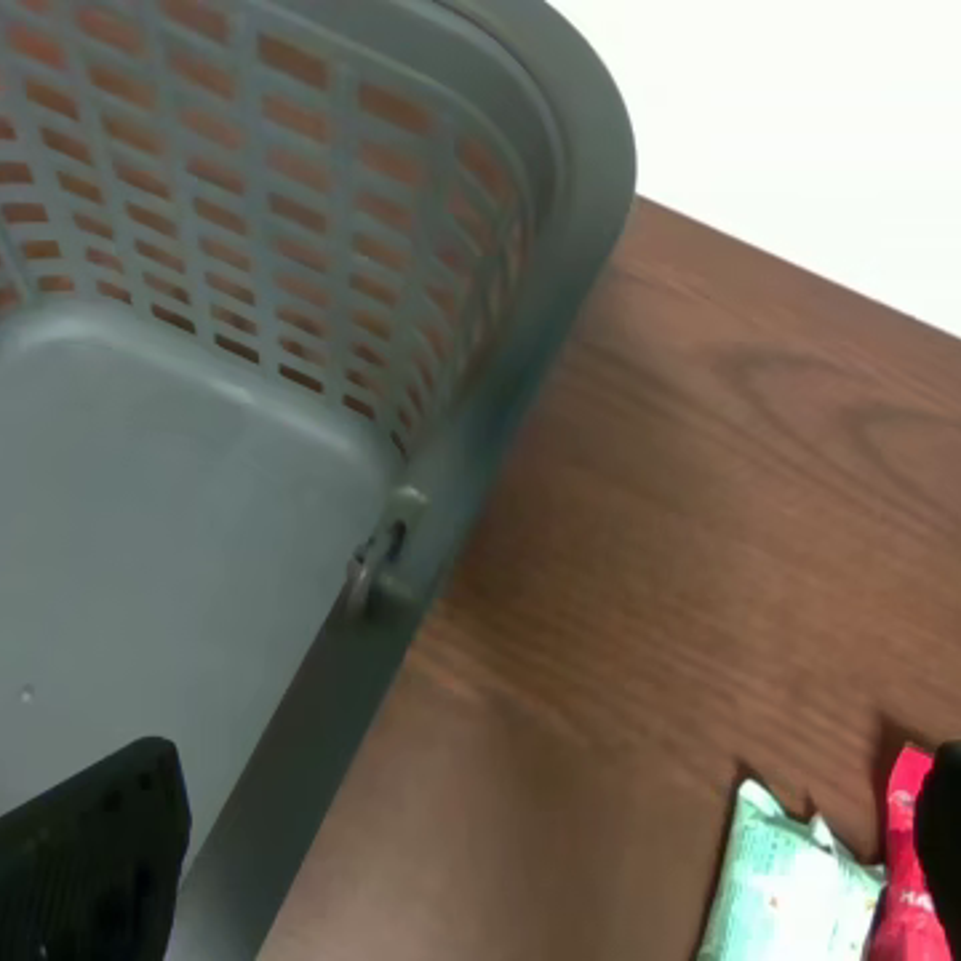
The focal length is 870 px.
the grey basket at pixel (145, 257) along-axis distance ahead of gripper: 355 mm
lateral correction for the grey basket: left
